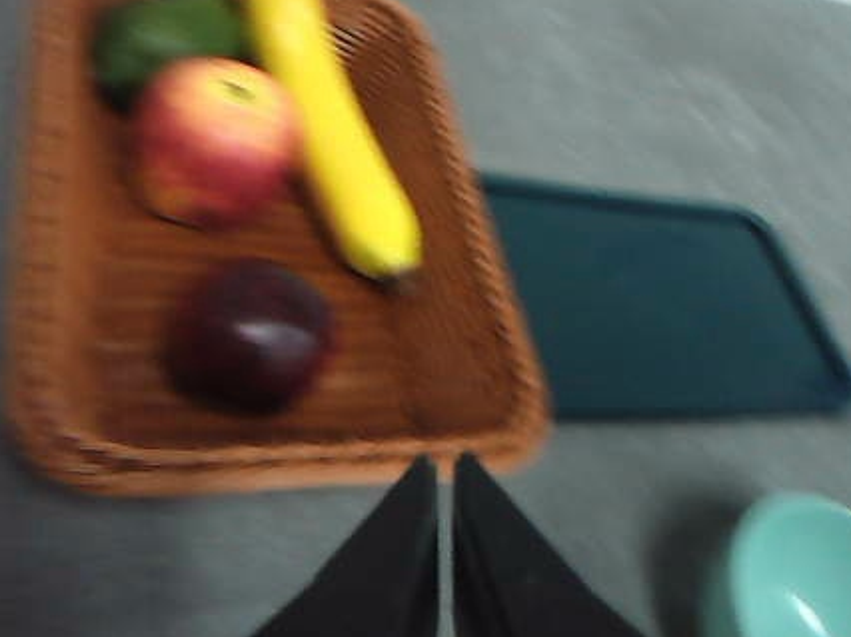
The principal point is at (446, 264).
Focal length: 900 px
What translation, in mm, carries the fingertip point onto the banana? Express it along the camera axes: x right, y down, z forward. Answer: (-60, -101, 305)
Give the plum's location relative to the fingertip point as (x, y, z) in mm; axes follow the camera with x right, y down, z forward. Answer: (-69, -3, 199)
